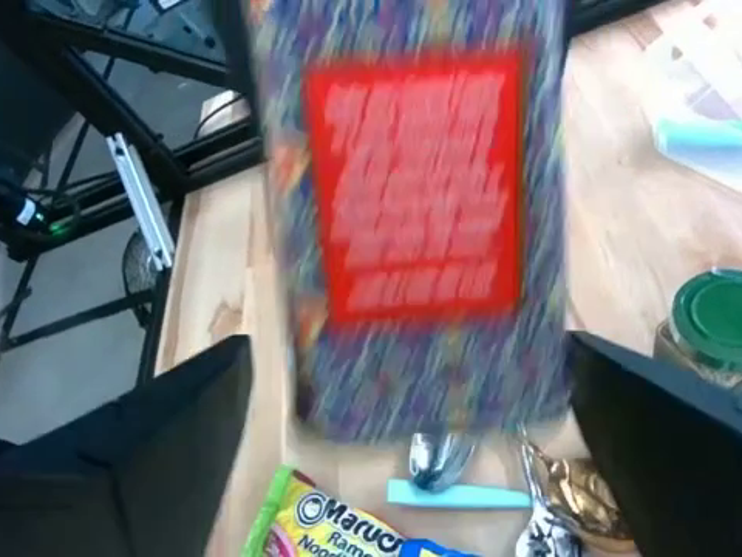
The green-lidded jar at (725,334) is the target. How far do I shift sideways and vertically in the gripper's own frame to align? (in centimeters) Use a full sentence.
To center the green-lidded jar at (725,334) on the tool axis, the gripper moves 13.8 centimeters right and 4.2 centimeters down.

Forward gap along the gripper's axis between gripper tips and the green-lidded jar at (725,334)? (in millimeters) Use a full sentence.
The green-lidded jar at (725,334) lies ahead of the gripper tips, along the gripper axis, by 93 millimeters.

